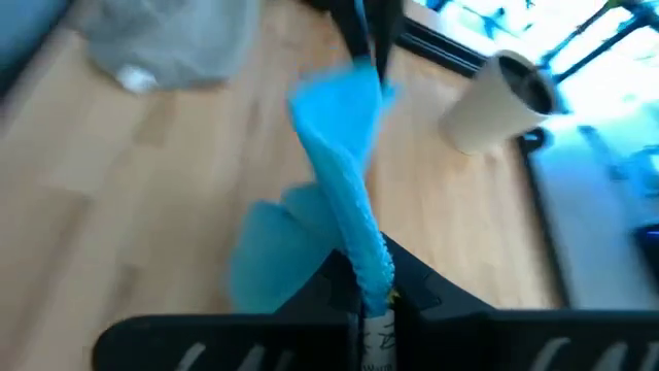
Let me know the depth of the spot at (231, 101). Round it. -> 43 cm.
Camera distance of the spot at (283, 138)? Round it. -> 44 cm.
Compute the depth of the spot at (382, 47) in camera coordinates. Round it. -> 20 cm.
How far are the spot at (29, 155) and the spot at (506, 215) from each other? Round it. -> 63 cm.
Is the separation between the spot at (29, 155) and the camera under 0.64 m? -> Yep.
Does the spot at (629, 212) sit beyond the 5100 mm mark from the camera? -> Nope.
